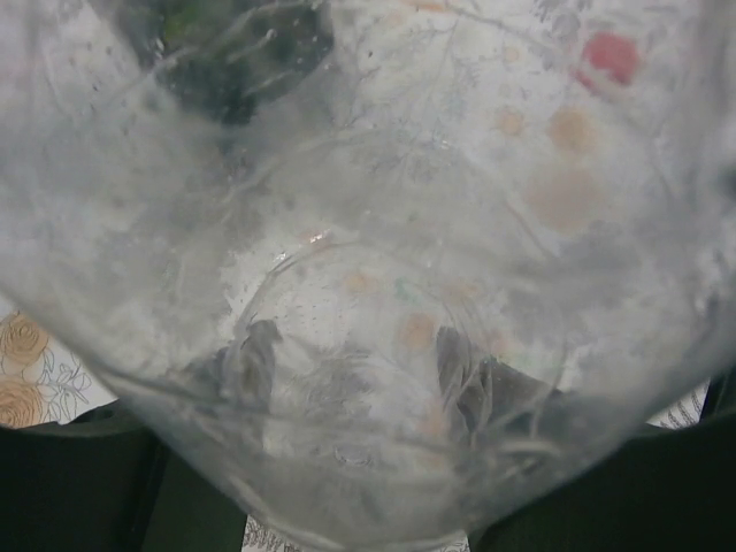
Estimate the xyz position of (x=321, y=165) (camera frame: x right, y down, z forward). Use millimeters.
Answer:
(-22, -68, 268)

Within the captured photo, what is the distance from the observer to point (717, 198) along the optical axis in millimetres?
270

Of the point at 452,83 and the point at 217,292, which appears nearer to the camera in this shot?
the point at 217,292

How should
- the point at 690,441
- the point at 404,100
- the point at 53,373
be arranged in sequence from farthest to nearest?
the point at 404,100 → the point at 53,373 → the point at 690,441

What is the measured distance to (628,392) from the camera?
24.3cm

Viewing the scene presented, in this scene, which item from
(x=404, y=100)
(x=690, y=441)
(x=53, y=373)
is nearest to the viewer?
(x=690, y=441)

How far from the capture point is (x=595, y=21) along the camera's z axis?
28.7cm

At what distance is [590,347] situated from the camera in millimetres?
249

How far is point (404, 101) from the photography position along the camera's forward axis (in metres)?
0.28

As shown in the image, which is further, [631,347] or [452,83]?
[452,83]

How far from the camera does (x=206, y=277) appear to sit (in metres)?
0.25

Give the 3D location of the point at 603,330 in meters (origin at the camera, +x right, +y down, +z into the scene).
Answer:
(0.137, 0.028, 0.252)

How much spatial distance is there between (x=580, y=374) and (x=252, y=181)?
0.21 meters

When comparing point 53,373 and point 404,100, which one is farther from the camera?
point 404,100

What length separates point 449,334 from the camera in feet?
0.81

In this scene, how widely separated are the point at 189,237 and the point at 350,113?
0.397 ft

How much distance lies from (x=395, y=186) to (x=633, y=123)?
15.7 centimetres

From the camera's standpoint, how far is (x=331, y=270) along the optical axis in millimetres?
250

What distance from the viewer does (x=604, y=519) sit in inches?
2.14

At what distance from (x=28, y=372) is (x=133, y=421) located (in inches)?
8.84

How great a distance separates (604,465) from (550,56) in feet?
0.98

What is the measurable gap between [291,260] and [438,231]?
86 millimetres

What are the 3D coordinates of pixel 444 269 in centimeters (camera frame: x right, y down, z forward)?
(4.8, -0.6, 25.6)
